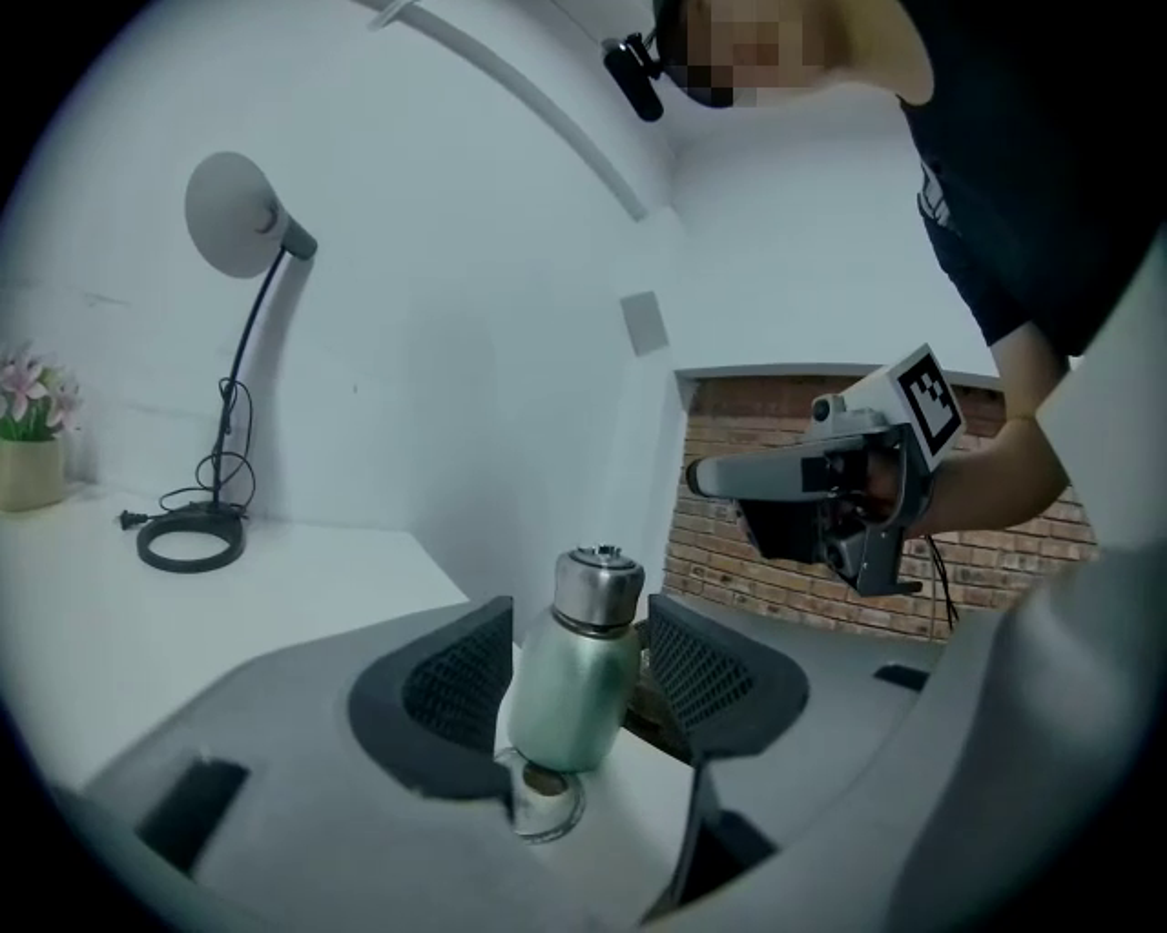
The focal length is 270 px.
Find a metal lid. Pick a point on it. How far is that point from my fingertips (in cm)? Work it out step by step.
Where the fingertips would meet: at (601, 592), depth ≈ 11.0 cm
Metal lid: at (597, 585), depth ≈ 13.8 cm
Ahead = object depth − fingertip depth = 13.8 − 11.0 = 2.8 cm
Right of the fingertips ≈ 0.0 cm
Down from the fingertips ≈ 1.0 cm
Straight-line distance = √(ahead² + right² + down²) = √(2.8² + 0.0² + 1.0²) = 3.0 cm
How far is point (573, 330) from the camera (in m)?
0.772
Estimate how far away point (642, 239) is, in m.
0.995
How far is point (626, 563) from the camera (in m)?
0.153
